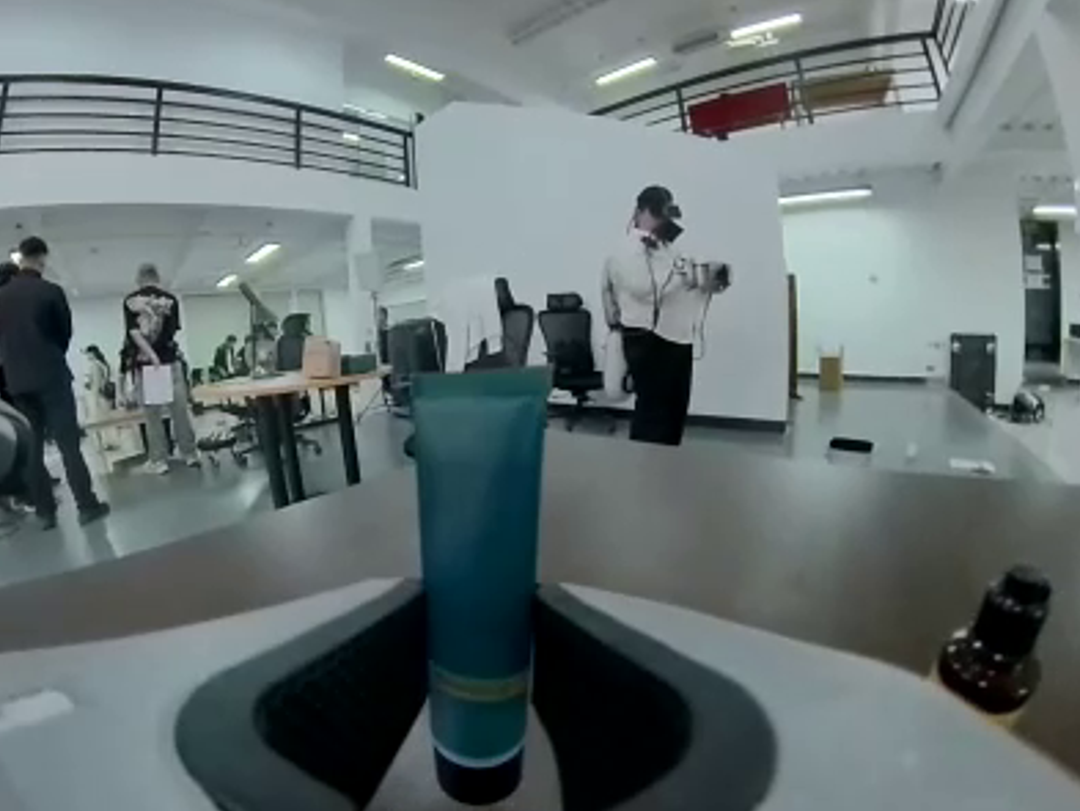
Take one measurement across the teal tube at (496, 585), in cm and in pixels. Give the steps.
Real span ≈ 2.7 cm
Opposite edges: (424, 585), (537, 585)
Apparent span = 537 - 424 = 113 px
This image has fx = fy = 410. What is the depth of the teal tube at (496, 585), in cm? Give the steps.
Depth = focal length · real span / apparent span = 410 · 2.7 / 113 = 9.8 cm
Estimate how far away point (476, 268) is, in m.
4.314
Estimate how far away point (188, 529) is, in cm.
189.2
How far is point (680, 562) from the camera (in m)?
0.221
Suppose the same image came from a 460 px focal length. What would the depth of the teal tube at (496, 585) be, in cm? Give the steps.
Depth = focal length · real span / apparent span = 460 · 2.7 / 113 = 11.0 cm
